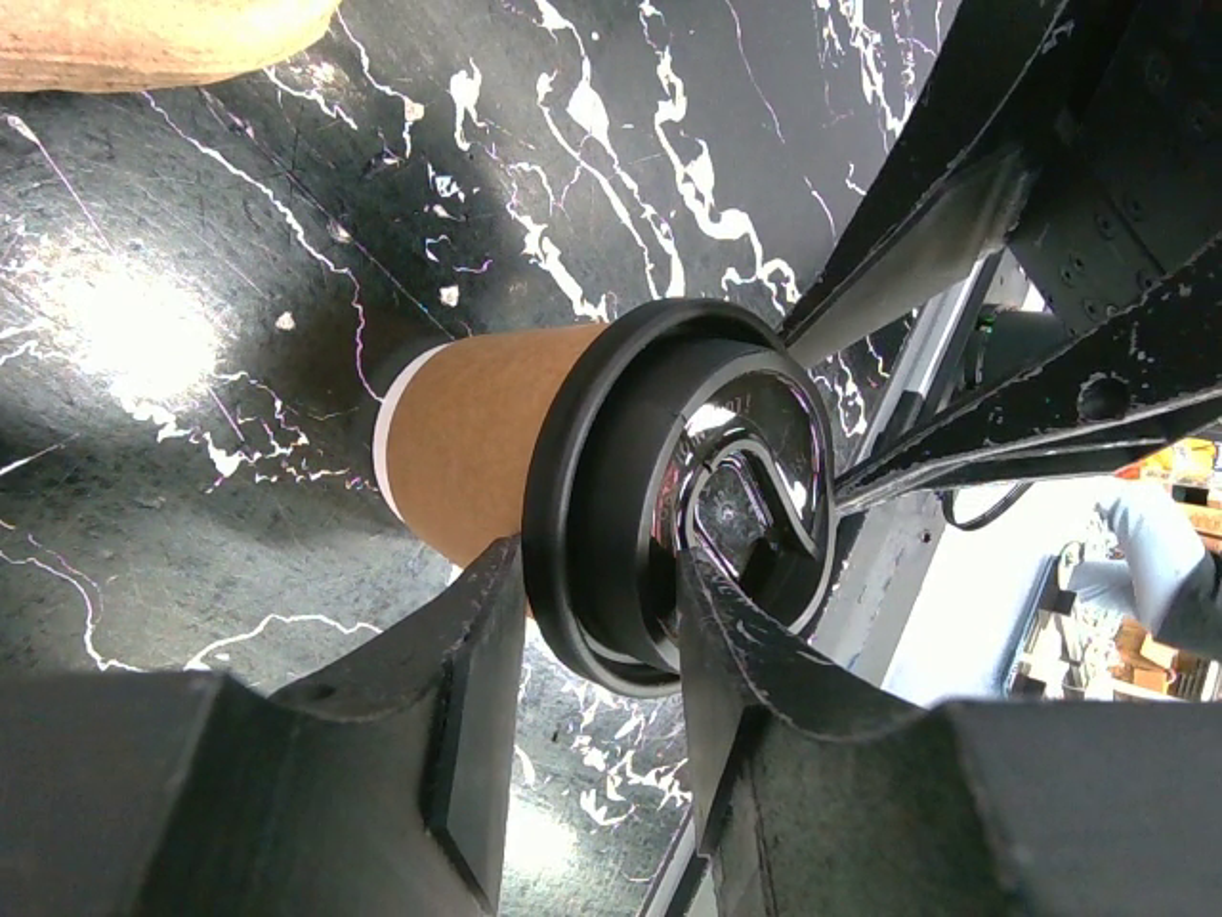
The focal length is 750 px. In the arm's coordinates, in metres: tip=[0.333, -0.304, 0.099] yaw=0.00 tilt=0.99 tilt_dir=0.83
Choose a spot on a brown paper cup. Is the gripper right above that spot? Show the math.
Brown paper cup: pixel (461, 419)
Going straight down, the gripper lands at: (604, 562)
Gap right in the image ≈ -0.004 m
Gap up in the image ≈ 0.024 m
Image right, in the arm's axes = (cos(yaw), sin(yaw)) = (cos(0.00), sin(0.00)) = (1.000, 0.000)
Image up, in the arm's axes = (-sin(yaw), cos(yaw)) = (0.000, 1.000)
Move = gap right × image right + gap up × image up = -0.004 × (1.000, 0.000) + 0.024 × (0.000, 1.000) = (-0.004, 0.024) m
Target = tip + move = (0.333, -0.304) + (-0.004, 0.024) = (0.329, -0.280) m
Length of the move = √((-0.004)² + 0.024²) = 0.024 m
Lined up (within 0.02 m)? 0.024 ≥ 0.02, so no
